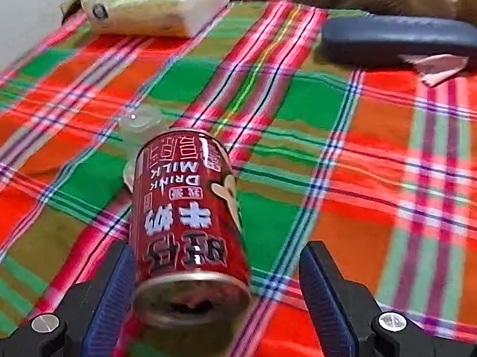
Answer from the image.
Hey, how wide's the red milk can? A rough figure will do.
approx. 45 millimetres
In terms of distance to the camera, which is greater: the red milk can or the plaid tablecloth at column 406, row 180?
the plaid tablecloth
